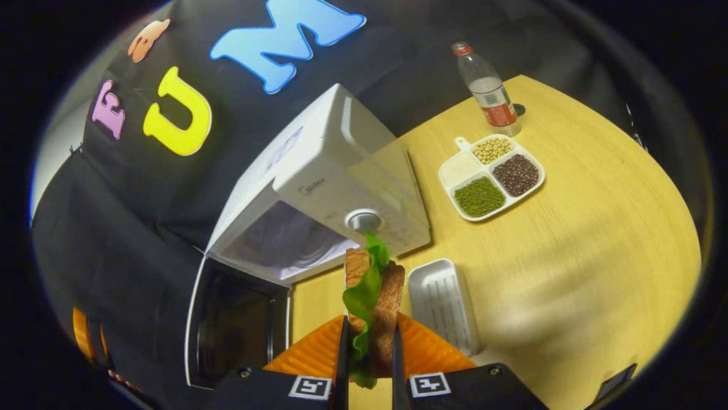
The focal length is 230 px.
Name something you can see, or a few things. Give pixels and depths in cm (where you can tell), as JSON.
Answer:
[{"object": "red label", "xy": [500, 115], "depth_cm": 30.7}, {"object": "round pale wooden table", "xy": [585, 244]}, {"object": "white four-compartment dish", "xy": [491, 177], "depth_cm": 31.5}, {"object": "white microwave oven", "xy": [329, 173], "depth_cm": 21.9}, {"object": "empty white ribbed rectangular tray", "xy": [442, 305], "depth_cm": 25.8}, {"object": "toast-and-green-lettuce sandwich", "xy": [372, 300], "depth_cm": 12.0}]

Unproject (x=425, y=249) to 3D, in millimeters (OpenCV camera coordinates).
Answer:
(98, 81, 348)

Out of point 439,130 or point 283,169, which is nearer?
point 283,169

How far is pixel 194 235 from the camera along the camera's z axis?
70.0 cm

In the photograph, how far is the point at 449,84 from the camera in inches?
18.09

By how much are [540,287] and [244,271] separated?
55.9 centimetres

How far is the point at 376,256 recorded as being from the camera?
0.445ft

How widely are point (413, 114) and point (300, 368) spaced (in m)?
0.595

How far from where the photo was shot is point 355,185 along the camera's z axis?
9.23 inches

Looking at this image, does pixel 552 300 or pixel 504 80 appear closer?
pixel 552 300

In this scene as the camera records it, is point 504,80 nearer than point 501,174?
No

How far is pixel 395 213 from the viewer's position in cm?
27.4

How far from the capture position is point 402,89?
0.484m

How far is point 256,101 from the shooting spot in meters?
0.499

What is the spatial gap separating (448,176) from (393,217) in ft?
0.573

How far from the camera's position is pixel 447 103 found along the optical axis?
1.636 feet

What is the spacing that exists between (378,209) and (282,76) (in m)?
0.474

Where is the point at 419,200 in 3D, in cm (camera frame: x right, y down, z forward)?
(9.1, -1.0, 36.6)
